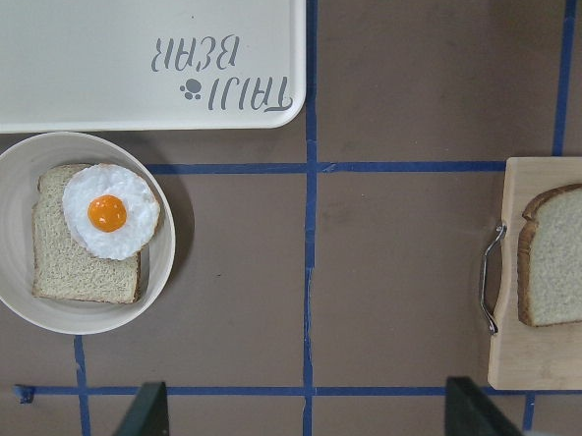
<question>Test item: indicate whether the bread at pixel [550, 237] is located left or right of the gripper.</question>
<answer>The bread at pixel [550, 237]? right.</answer>
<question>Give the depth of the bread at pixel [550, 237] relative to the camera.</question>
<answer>That's 42.7 centimetres.</answer>
